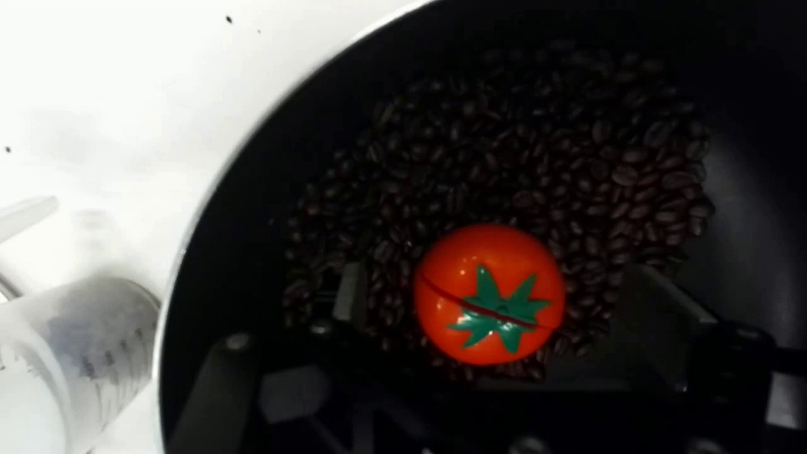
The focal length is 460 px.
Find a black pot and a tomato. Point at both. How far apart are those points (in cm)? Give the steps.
Black pot: at (729, 43), depth ≈ 14.1 cm
Tomato: at (488, 287), depth ≈ 17.9 cm
Gap across the image ≈ 10.4 cm
Depth gap = 17.9 - 14.1 = 3.8 cm
Total distance = √(gap across the image² + depth gap²) = √(10.4² + 3.8²) = 11.1 cm
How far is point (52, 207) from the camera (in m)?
0.240
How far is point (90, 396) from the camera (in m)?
0.197
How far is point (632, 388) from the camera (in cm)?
22.2
